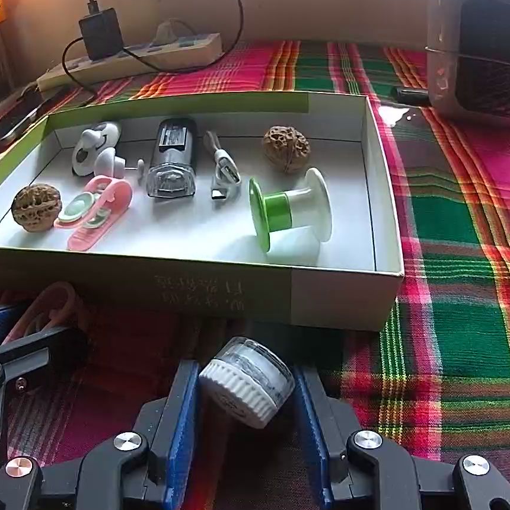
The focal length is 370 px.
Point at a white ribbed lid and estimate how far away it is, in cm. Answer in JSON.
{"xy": [248, 389], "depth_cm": 10.3}
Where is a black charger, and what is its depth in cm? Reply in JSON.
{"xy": [101, 34], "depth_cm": 36.7}
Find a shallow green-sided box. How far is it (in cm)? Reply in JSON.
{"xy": [340, 297], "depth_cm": 12.4}
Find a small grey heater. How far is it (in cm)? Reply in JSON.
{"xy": [488, 48], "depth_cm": 18.5}
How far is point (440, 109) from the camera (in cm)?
24.4
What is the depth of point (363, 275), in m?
0.113
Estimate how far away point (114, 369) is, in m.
0.138
